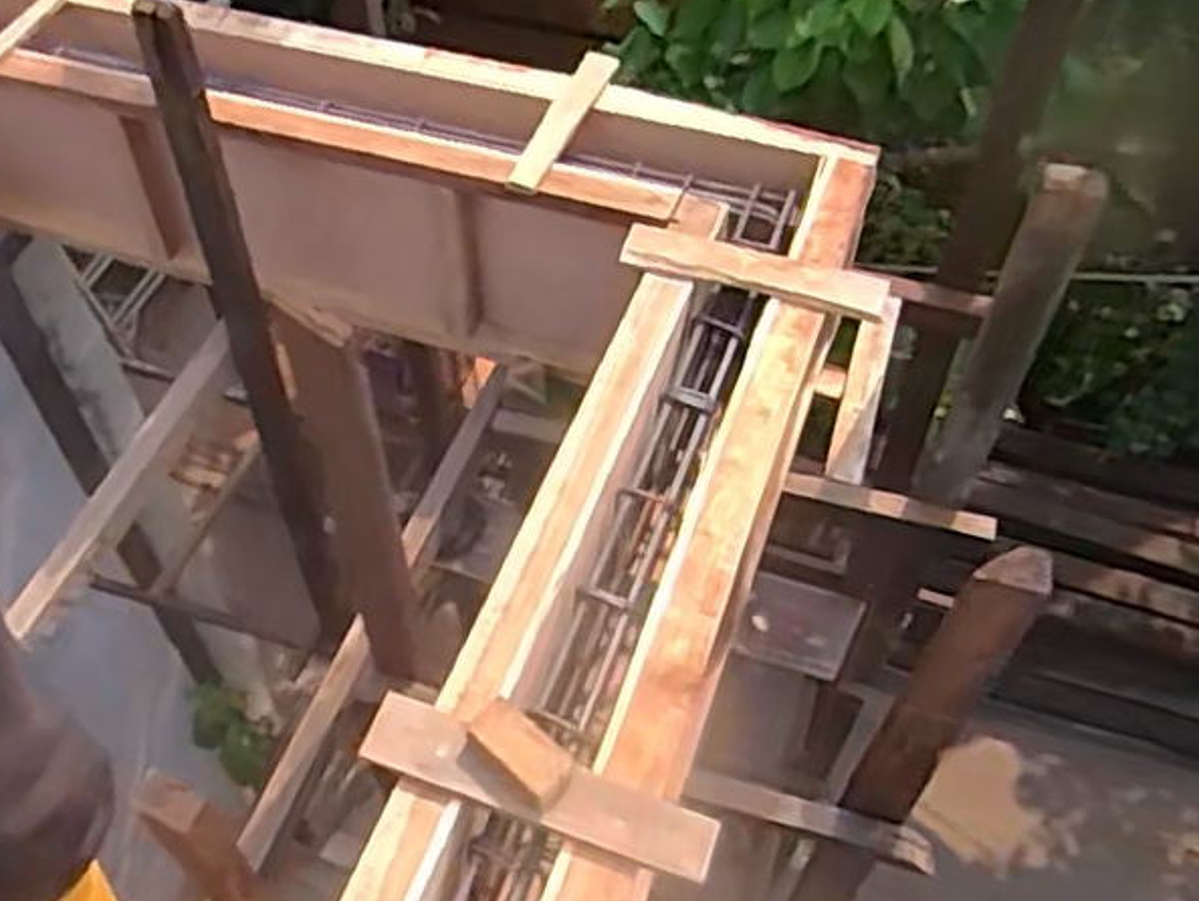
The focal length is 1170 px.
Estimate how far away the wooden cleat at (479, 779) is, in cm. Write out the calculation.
Endpoints: (371, 722), (711, 859)
Physical size ≈ 35.8 cm
Apparent size = √((711 - 371)² + (859 - 722)²) = 367 px
Depth = focal length · physical size / apparent size = 1170 · 35.8 / 367 = 114.1 cm
